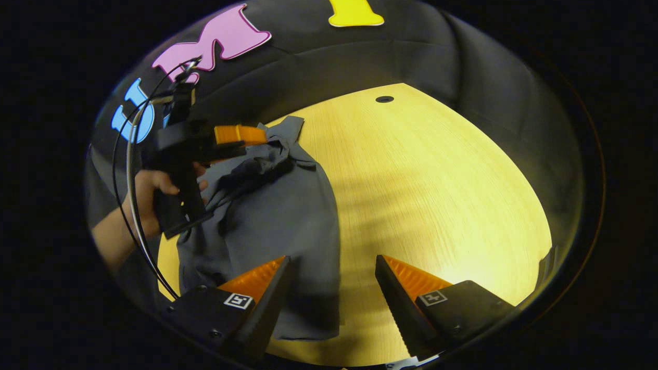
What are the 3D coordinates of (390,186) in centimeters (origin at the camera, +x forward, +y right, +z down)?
(22.4, 8.7, 0.2)

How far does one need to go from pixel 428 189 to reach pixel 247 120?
0.63 m

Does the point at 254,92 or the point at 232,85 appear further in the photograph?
the point at 254,92

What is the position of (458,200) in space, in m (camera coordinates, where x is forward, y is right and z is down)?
(0.169, 0.169, 0.022)

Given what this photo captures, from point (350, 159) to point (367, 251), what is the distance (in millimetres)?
180

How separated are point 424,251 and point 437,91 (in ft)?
2.18

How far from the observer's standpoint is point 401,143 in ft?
0.89

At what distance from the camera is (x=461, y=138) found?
22.7cm

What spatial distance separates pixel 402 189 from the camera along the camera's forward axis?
213 mm

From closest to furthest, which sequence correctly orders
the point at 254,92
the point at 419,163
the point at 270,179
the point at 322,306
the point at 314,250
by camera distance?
the point at 322,306 → the point at 314,250 → the point at 419,163 → the point at 270,179 → the point at 254,92

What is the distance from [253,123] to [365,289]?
26.21 inches

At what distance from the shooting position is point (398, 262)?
0.12m

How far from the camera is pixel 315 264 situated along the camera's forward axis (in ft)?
0.60

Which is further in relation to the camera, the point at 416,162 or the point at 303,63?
the point at 303,63

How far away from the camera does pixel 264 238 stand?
23.2 centimetres

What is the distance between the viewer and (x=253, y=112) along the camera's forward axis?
0.50 metres

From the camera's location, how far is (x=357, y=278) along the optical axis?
159mm
